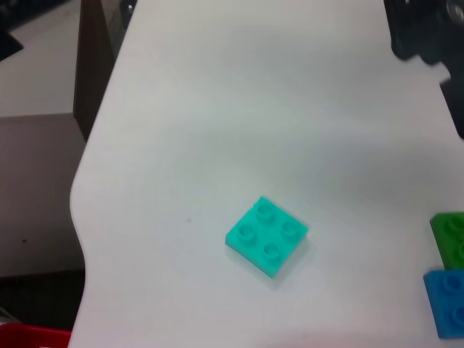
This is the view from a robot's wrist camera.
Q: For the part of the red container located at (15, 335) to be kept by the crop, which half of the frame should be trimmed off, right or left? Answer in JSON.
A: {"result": "right"}
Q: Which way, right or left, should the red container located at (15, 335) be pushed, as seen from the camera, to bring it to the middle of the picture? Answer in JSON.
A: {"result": "right"}
